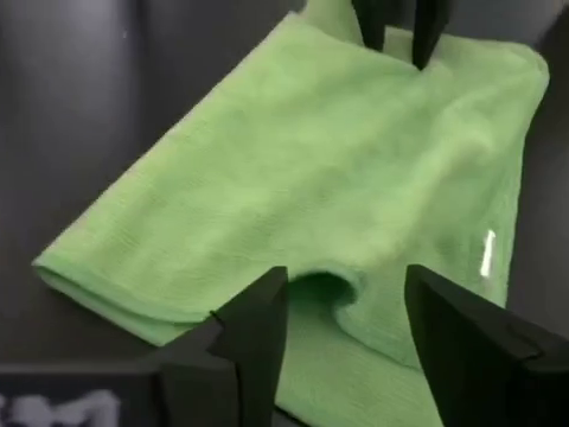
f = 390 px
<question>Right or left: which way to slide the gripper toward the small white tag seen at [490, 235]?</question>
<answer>right</answer>
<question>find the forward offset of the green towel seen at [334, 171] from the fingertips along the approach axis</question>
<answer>9.1 centimetres</answer>
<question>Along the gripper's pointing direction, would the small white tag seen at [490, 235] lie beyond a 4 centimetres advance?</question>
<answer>yes</answer>
